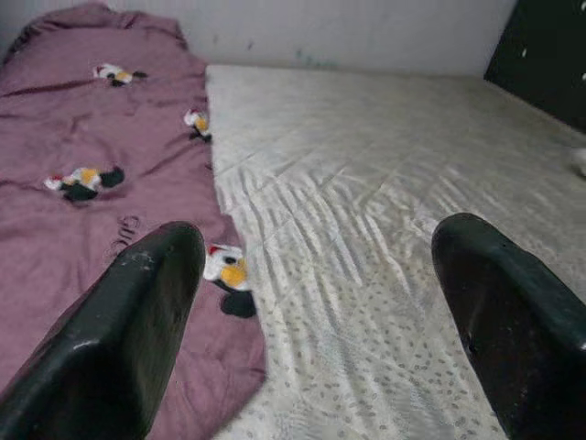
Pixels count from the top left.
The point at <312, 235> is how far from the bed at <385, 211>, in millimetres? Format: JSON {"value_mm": 175}
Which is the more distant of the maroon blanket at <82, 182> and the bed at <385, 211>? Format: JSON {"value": "bed"}
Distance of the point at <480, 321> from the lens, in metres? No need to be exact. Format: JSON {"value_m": 0.08}
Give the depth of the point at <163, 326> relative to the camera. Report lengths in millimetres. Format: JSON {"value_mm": 75}
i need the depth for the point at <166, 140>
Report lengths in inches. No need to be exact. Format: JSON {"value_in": 31}
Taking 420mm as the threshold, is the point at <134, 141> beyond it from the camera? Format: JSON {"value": true}
